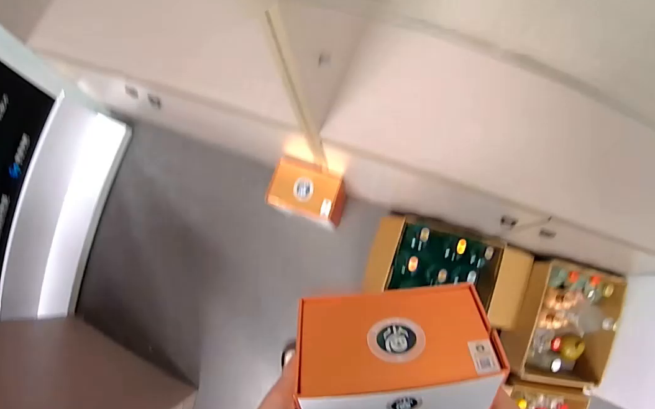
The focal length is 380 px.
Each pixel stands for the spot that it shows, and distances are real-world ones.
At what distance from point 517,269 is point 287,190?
2.371ft

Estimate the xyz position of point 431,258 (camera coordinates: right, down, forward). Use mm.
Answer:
(298, 160, 1078)

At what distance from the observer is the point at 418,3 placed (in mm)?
693

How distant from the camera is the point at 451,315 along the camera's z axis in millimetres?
323

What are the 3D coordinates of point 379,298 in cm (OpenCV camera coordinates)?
(4.8, 9.0, 35.5)

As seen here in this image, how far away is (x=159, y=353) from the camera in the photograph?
126.6 centimetres

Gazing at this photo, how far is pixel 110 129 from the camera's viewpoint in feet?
4.54

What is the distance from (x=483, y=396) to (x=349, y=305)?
0.15 meters

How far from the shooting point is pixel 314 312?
0.35 m

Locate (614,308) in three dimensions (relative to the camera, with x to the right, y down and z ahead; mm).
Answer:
(926, 366, 968)

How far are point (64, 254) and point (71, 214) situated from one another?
0.551 feet

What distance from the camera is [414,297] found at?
34.8cm

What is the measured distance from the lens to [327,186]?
0.99m

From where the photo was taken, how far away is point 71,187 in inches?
52.44

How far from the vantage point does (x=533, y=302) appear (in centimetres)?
104.1
